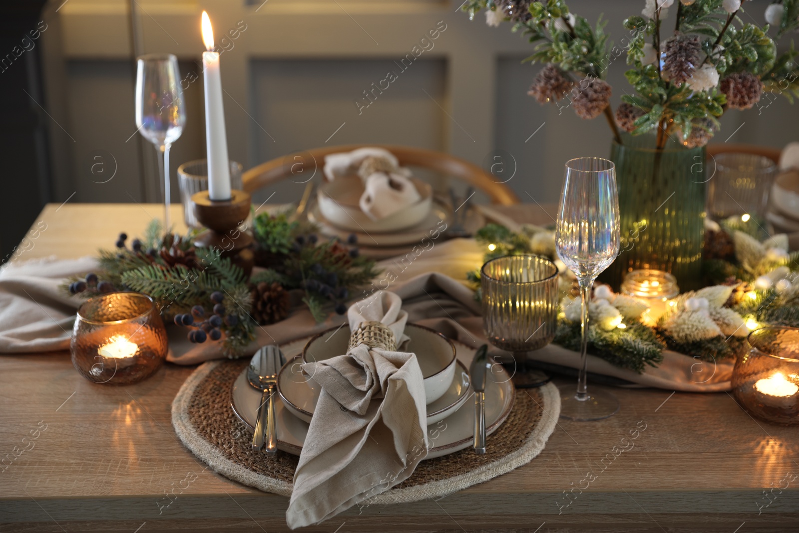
The estimated depth of the stemmed wine glass located at (589, 261) from the camera is 1.15 m.
The distance between the camera and point (791, 10) comes out to 1.30 m.
The estimated distance from point (675, 215) to the white candle located at (214, 120) is 0.54 m.
The green glass vase sits 1.33 m from the camera.
The depth of the white candle located at (214, 120) is 1.27 m.
From the camera's viewpoint, the farther of the ceramic dinner plate located at (437, 431) and point (785, 198) is point (785, 198).
